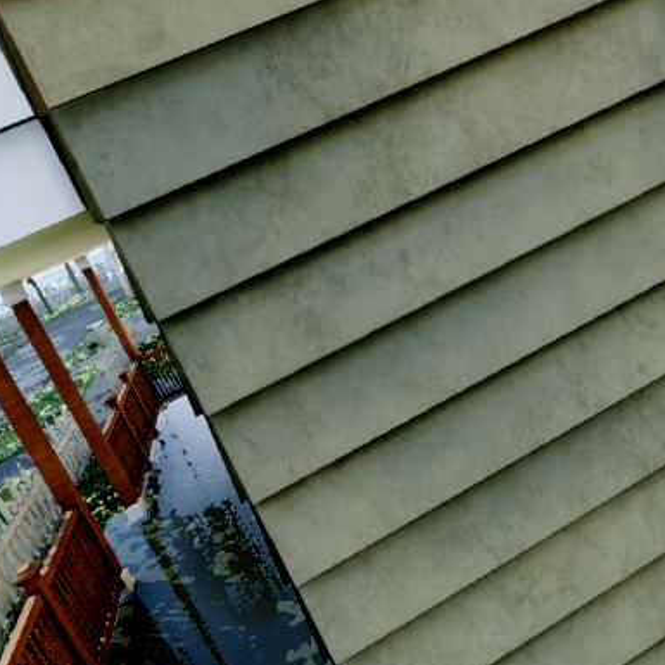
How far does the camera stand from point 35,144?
114 centimetres

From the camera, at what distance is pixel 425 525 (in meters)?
1.53

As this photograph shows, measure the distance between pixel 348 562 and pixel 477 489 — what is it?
0.39 meters

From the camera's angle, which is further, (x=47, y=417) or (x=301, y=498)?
(x=47, y=417)

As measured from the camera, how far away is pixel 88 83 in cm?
110

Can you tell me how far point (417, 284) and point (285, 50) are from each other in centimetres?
63

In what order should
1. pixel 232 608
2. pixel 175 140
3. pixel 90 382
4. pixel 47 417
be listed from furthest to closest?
pixel 90 382 > pixel 47 417 > pixel 232 608 > pixel 175 140

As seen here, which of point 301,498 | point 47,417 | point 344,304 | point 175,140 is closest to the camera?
point 175,140

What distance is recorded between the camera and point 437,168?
4.31 ft

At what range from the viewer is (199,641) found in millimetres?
4128

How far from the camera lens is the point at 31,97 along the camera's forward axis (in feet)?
3.61

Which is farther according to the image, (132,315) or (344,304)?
(132,315)

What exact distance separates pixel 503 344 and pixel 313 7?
95 cm

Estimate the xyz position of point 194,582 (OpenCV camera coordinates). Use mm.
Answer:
(-1122, 1981, 4749)

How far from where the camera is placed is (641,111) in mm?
1419

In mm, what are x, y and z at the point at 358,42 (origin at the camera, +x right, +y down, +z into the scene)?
(61, -678, 1210)

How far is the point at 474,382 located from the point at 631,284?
52 centimetres

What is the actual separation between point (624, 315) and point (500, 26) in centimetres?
84

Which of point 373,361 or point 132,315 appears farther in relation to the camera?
point 132,315

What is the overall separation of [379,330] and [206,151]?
1.95 ft

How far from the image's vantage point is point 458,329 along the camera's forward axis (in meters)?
1.43

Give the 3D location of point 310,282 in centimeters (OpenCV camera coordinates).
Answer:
(-5, -13, 131)

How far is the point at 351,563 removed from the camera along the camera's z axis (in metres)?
1.50
